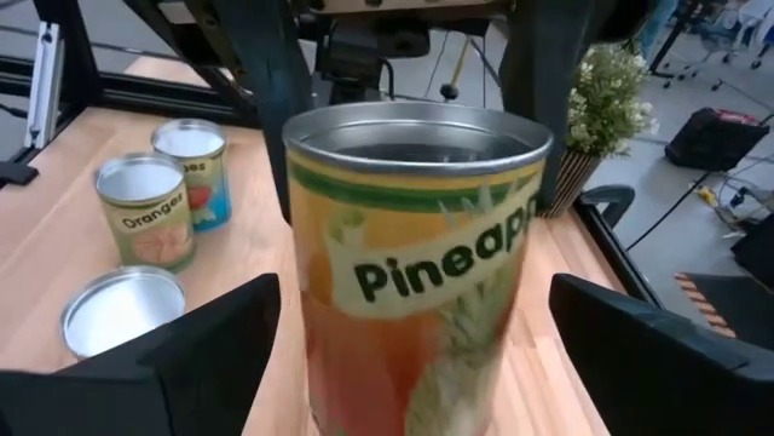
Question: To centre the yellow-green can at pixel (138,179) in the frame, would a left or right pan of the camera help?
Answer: left

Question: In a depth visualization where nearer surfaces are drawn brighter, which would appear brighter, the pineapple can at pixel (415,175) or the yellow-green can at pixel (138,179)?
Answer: the pineapple can

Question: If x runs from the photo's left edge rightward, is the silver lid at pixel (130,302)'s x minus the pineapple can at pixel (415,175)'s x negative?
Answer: yes

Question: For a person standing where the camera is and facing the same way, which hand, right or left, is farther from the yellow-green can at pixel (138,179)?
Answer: right

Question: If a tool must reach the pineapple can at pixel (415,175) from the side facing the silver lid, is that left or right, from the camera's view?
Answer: left

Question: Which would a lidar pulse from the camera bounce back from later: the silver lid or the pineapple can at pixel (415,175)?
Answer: the silver lid

